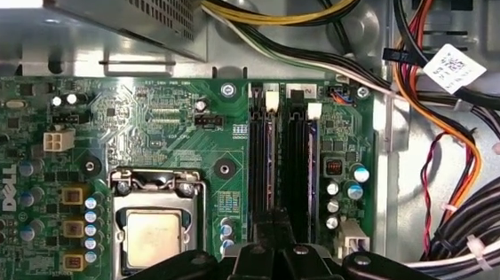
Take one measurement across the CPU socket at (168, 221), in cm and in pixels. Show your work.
True size ≈ 4.9 cm
Edge pixels: (113, 224), (205, 220)
Size in pixels = √((205 − 113)² + (224 − 220)²) = 92 px
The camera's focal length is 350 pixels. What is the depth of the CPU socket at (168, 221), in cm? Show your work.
Depth = focal length × true size ÷ size in pixels = 350 × 4.9 ÷ 92 = 18.6 cm
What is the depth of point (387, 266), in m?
0.099
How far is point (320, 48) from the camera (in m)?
0.197
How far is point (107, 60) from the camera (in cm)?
19.4
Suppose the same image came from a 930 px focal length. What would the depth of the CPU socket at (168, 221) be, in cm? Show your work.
Depth = focal length × true size ÷ size in pixels = 930 × 4.9 ÷ 92 = 49.5 cm
